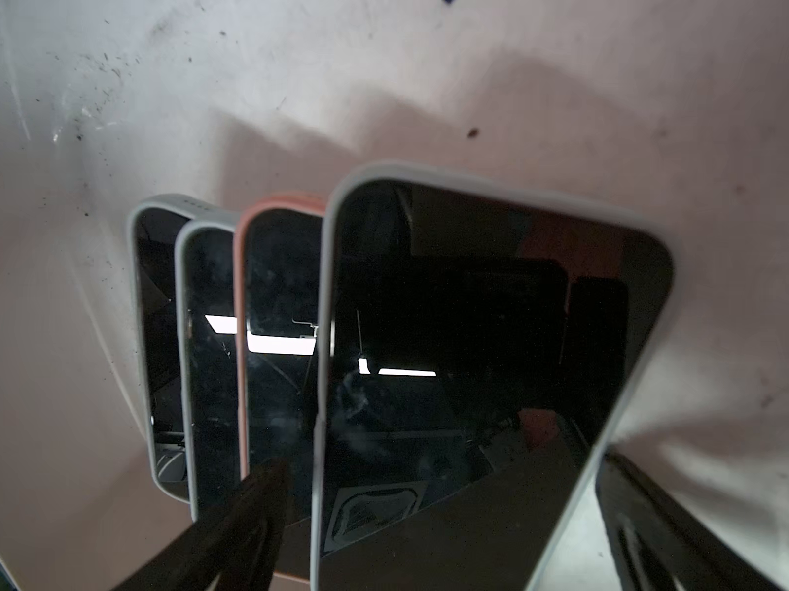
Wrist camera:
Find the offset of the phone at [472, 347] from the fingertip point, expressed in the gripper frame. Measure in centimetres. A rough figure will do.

right by 1, up by 4, forward by 1

